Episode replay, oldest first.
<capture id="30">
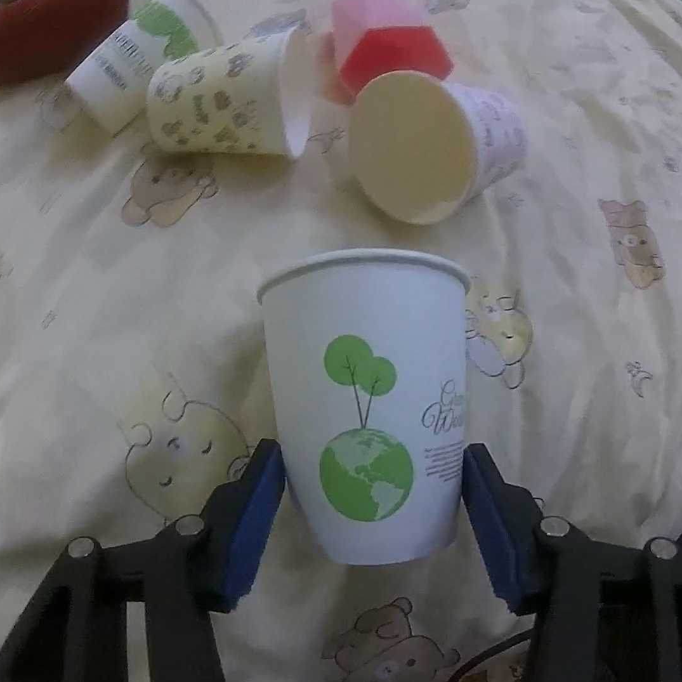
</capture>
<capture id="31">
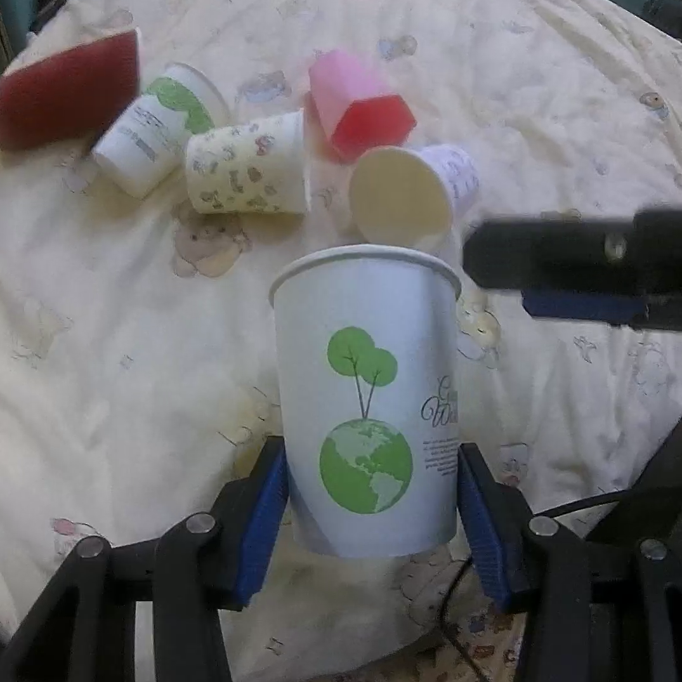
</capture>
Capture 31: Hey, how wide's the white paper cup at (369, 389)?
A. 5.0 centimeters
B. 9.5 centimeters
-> A
